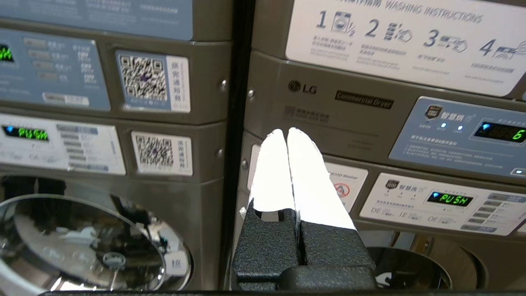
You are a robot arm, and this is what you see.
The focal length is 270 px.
If y coordinates were measured upward from the bottom edge of the photo, which of the green display or the QR code label at (163, 150) would have the larger y?
The QR code label
With y measured downward from the top of the image, whose center has the higher y number, the white instruction label at (42, 143) or the green display?
The green display
If the camera image were flipped horizontally, on which side of the QR code label at (163, 150) would the green display appear, left or right?
Left
If a scanner moves across this frame right to left, which of the white instruction label at (42, 143) or the green display gets scanned earlier?
The green display
After rotating the frame by 180°, which direction from the QR code label at (163, 150), left or right, would you look to find the white instruction label at (42, 143)?
Right
